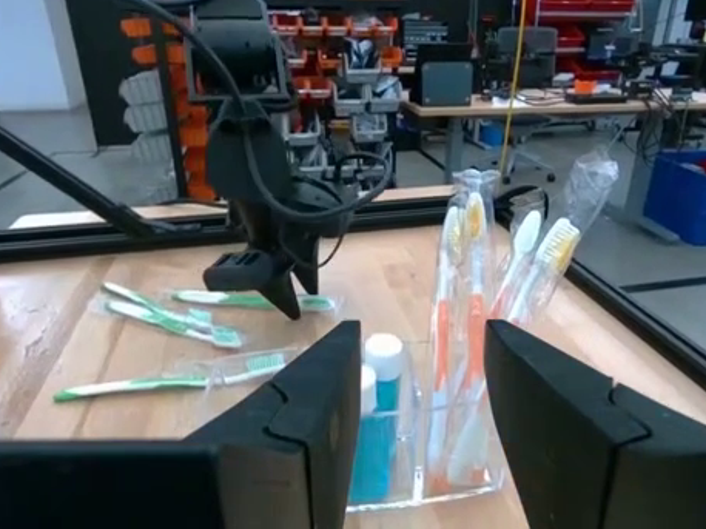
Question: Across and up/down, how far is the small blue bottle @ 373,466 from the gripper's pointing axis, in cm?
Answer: Go 1.2 centimeters to the left and 16.8 centimeters down.

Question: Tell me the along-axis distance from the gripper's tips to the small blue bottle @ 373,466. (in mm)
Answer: The small blue bottle @ 373,466: 138 millimeters.

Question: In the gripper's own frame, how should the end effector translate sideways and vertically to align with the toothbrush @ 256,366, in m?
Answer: The in-plane displacement from the gripper axis to the toothbrush @ 256,366 amounts to 0.113 meters to the left and 0.183 meters down.

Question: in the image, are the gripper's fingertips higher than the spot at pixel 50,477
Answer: Yep.

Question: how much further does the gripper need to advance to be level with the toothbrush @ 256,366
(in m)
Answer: I'd say 0.268 meters.

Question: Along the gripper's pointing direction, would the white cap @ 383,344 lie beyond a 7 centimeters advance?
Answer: yep

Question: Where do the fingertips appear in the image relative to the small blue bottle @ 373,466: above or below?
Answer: In the image, the fingertips are above the small blue bottle @ 373,466.

